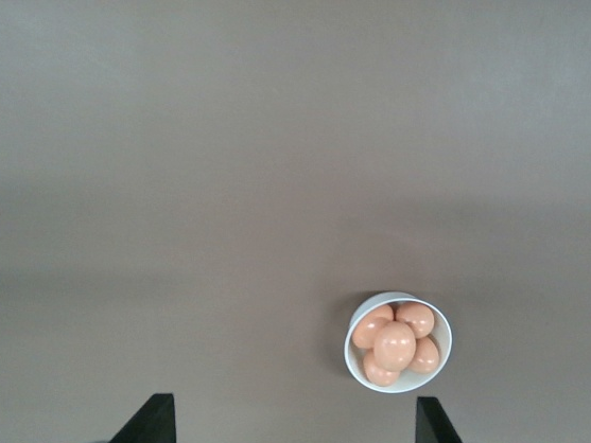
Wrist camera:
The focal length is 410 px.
1. Which sideways error, right or left from the camera's view, does the light orange-brown egg seen at (416, 315) have when the gripper is the reference?
Right
2. If the next step is grabbing the light orange-brown egg seen at (416, 315), which way, right or left in the camera image, should the gripper head?
Right
